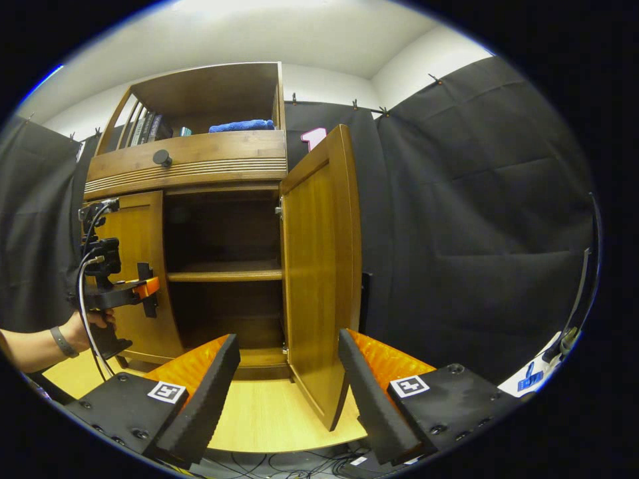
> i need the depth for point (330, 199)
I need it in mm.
230mm
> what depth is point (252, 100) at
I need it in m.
0.686m
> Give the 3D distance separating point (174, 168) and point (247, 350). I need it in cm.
62.2cm
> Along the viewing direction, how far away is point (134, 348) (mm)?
356mm
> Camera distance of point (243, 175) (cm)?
42.7cm
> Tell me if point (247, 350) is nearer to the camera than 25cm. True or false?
false
